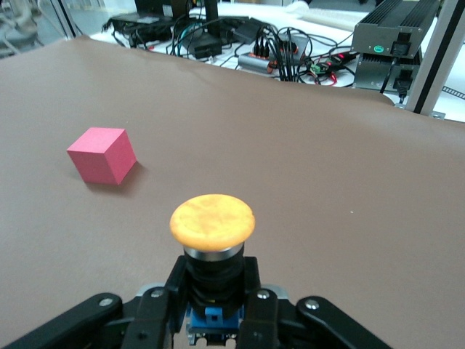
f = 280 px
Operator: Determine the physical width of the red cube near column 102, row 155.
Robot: ~8.0 cm
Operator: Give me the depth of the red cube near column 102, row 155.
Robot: ~37.0 cm
